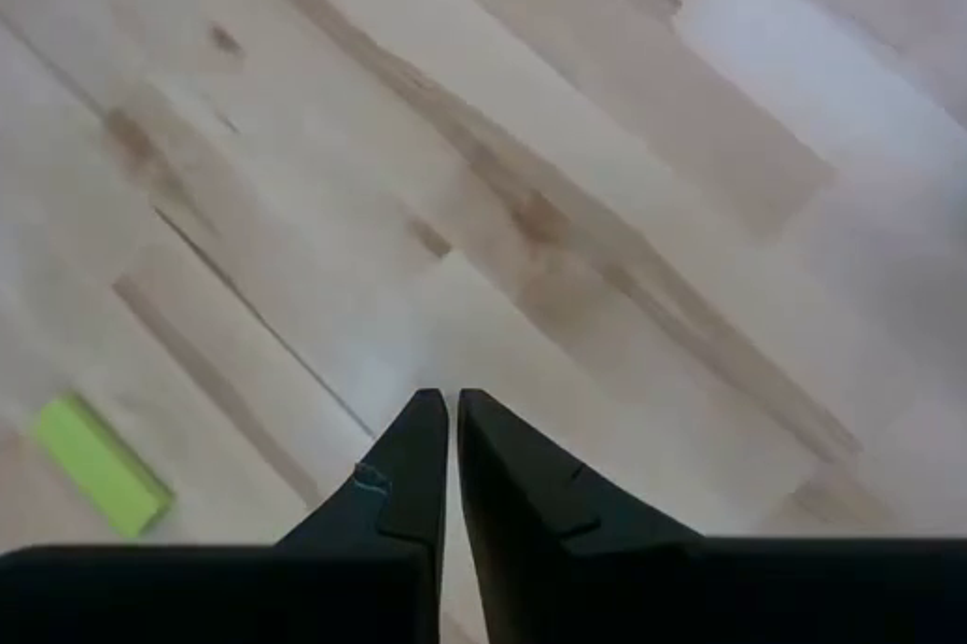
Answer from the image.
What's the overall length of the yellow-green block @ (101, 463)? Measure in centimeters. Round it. 8 centimetres.
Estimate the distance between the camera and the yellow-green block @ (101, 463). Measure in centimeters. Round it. Maybe 28 centimetres.
